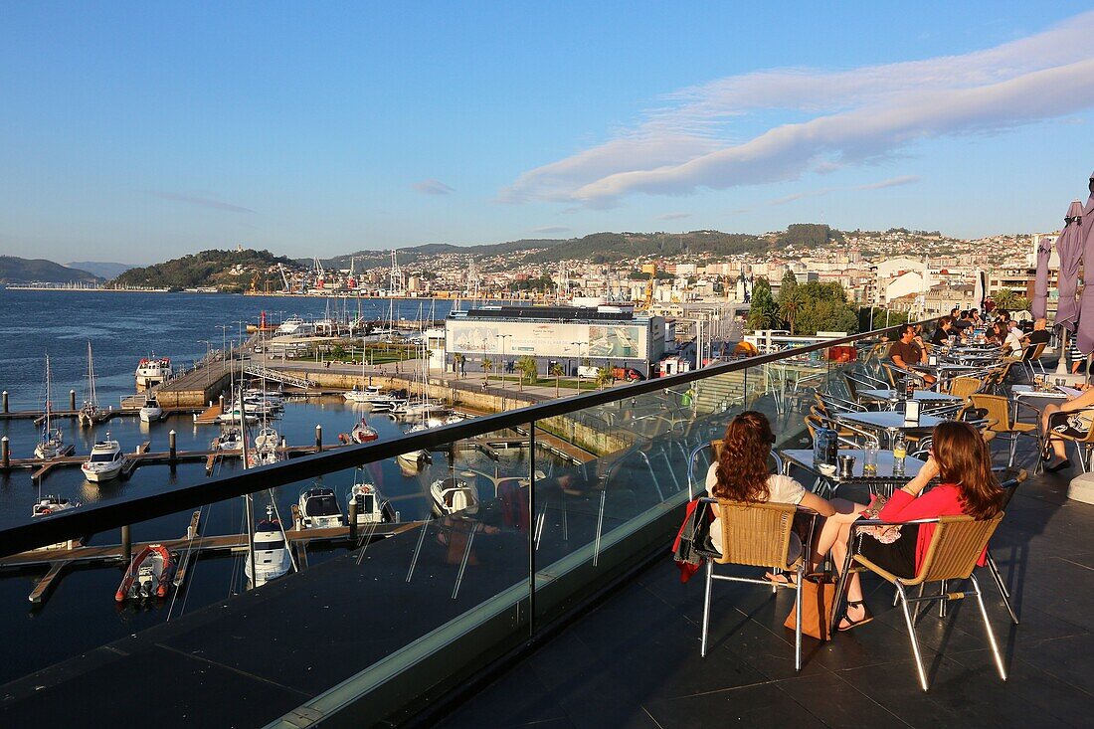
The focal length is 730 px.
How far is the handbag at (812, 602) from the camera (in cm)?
330.5
